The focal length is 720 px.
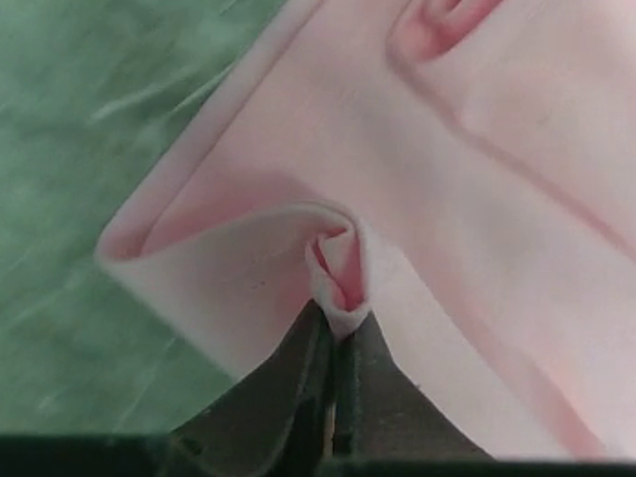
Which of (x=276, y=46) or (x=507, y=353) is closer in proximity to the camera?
(x=276, y=46)

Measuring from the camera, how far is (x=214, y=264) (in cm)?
17.4

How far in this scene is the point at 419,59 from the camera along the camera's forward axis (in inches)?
6.70

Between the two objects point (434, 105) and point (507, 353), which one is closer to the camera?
point (434, 105)

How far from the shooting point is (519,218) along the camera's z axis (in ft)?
0.645

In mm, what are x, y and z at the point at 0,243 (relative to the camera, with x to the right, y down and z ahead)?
(-69, 1, 161)

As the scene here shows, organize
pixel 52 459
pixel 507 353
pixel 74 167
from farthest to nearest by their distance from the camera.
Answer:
1. pixel 507 353
2. pixel 74 167
3. pixel 52 459

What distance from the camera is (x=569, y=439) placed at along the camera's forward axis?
236 millimetres

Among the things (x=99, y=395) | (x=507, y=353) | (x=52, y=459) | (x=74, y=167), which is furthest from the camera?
(x=507, y=353)

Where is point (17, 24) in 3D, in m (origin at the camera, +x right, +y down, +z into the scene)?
(-0.060, -0.043, 0.146)

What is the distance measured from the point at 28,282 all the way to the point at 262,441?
107 millimetres

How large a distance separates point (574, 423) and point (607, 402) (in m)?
0.013

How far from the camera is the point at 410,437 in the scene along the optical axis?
8.0 cm

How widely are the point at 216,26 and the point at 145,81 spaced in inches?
0.77

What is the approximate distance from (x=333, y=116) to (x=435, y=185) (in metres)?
0.035

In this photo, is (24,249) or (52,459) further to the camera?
(24,249)

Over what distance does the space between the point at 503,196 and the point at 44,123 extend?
115 mm

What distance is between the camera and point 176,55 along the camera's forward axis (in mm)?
157

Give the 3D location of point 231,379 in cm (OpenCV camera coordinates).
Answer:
(-2.2, 3.7, 19.0)

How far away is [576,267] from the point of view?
0.684 ft

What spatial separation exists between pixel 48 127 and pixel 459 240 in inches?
4.19

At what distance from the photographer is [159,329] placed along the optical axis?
18.0 centimetres

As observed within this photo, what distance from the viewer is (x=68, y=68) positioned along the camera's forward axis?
0.152 metres
